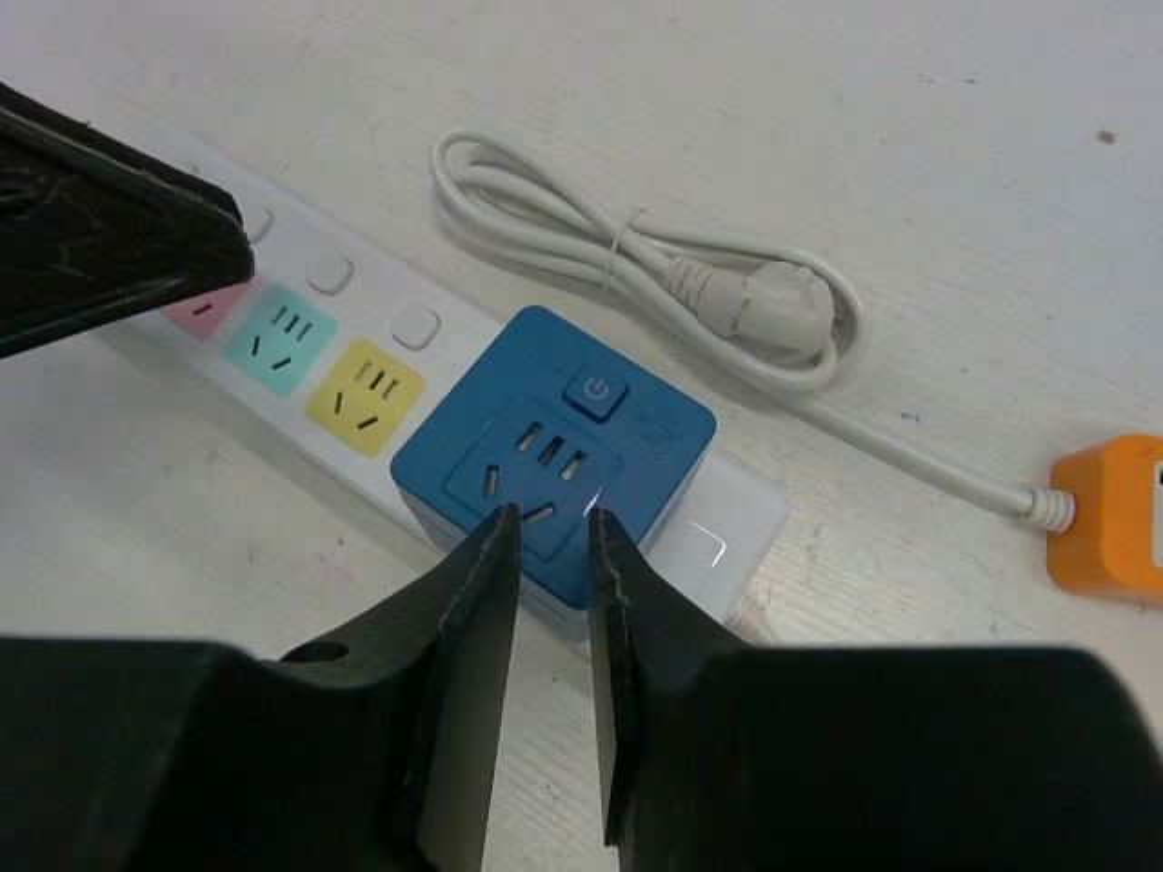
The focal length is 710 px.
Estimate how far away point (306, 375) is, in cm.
25.7
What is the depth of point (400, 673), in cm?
7.0
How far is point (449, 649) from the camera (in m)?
0.089
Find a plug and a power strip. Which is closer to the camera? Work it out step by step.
Plug: pixel (1109, 554), depth ≈ 21.1 cm
Power strip: pixel (346, 286), depth ≈ 26.4 cm
Compare the depths: 21.1 < 26.4
Answer: plug
